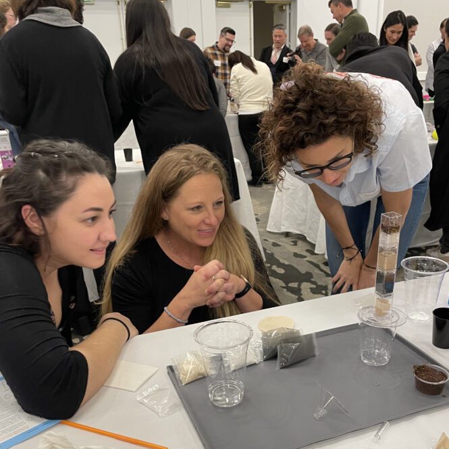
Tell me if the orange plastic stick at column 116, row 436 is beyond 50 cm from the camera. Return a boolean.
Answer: true
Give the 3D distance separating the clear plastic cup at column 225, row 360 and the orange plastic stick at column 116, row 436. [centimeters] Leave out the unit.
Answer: 18.0
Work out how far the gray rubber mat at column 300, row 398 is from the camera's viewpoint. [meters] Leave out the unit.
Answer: 0.948
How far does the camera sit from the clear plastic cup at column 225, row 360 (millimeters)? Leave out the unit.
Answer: 947
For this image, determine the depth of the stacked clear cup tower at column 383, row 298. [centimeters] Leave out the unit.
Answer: 113.1
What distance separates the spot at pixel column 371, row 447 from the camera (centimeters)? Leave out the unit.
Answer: 86.3
